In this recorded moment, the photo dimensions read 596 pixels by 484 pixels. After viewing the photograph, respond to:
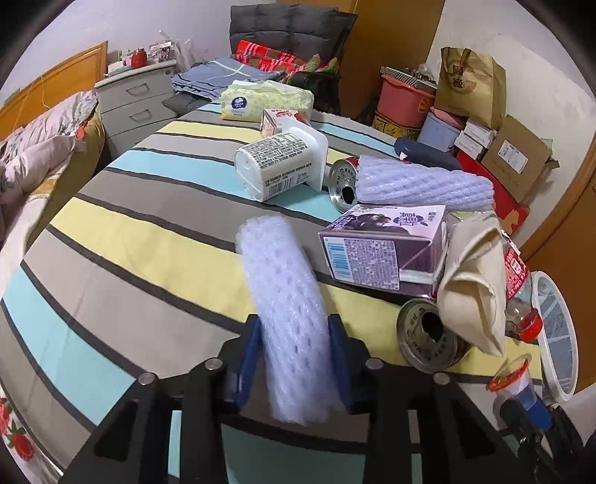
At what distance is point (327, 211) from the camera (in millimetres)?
195

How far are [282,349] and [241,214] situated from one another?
113 millimetres

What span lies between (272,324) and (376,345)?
6.9 cm

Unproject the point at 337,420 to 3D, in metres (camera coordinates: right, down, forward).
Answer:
(0.022, 0.085, 0.099)

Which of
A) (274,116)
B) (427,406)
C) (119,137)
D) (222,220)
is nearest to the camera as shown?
(427,406)

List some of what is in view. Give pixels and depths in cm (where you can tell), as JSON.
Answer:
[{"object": "tissue pack", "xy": [265, 101], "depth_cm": 26.4}, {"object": "purple carton", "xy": [384, 246], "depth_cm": 11.6}, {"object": "white foam net sleeve", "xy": [287, 302]}, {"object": "white labelled pack", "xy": [279, 164], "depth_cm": 15.9}, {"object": "table", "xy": [130, 231], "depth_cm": 14.6}]

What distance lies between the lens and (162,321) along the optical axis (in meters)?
0.114

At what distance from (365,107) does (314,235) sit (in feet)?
3.471

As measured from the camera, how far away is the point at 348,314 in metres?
0.139

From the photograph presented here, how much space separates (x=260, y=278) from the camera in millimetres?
116

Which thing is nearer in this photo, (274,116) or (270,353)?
(270,353)

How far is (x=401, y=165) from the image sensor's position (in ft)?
0.451

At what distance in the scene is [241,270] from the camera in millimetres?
145

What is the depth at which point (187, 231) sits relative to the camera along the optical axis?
6.11 inches

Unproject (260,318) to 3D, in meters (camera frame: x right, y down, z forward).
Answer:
(-0.018, 0.029, 0.113)

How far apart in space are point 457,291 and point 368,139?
33.0cm

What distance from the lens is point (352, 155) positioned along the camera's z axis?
0.276m

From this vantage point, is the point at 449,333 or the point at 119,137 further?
the point at 119,137
